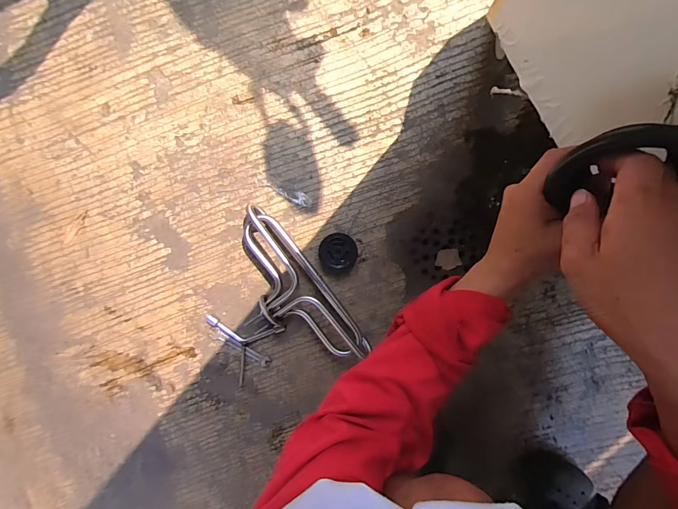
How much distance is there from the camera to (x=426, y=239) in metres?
0.63

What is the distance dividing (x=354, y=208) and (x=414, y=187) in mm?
110

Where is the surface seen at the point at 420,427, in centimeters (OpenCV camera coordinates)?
(8.3, 17.6, 36.4)

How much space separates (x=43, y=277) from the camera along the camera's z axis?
649mm

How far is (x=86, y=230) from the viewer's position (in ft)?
2.02

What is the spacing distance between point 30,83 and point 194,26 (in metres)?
0.28

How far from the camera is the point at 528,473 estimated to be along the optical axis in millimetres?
627

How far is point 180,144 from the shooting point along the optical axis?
60.2 centimetres

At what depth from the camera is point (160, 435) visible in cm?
65.2

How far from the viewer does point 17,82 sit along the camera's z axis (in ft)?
1.91

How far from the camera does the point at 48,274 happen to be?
64.4cm

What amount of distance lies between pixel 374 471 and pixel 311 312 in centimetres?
33.0

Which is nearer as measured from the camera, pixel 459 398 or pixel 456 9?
pixel 456 9

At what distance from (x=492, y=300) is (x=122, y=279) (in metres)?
0.60

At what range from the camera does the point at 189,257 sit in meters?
0.62

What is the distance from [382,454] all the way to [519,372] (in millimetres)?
409

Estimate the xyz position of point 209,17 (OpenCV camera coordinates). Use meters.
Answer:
(-0.211, -0.385, 0.581)

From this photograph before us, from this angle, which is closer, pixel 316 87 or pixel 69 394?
pixel 316 87

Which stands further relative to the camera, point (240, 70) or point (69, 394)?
point (69, 394)

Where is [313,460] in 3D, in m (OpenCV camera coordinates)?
(-0.023, 0.183, 0.317)

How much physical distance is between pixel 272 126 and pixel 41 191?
0.41 metres
